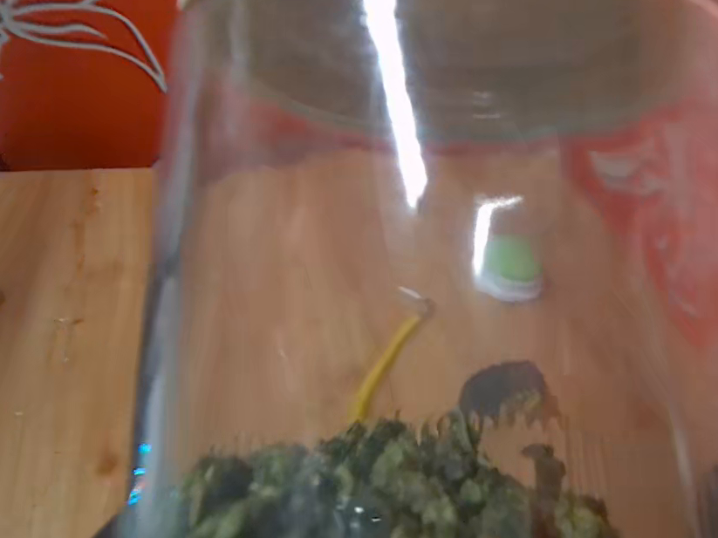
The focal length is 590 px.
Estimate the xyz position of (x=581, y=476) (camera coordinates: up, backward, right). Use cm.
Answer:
(-2.2, -7.1, 2.7)

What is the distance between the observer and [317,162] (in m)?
0.073

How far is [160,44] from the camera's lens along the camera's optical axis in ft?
2.206

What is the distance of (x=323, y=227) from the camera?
7.3cm

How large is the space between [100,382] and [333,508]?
18.33 inches

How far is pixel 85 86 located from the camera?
0.683m

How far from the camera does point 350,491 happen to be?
70mm

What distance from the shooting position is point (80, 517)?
423mm

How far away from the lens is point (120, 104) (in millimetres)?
705

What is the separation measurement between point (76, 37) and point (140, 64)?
0.065 meters

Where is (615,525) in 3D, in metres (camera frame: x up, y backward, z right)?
(-0.027, -0.070, 0.030)

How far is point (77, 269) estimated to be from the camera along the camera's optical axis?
0.577 metres

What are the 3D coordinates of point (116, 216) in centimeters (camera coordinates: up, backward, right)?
(5.6, -63.7, -23.7)

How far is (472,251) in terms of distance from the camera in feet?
0.232
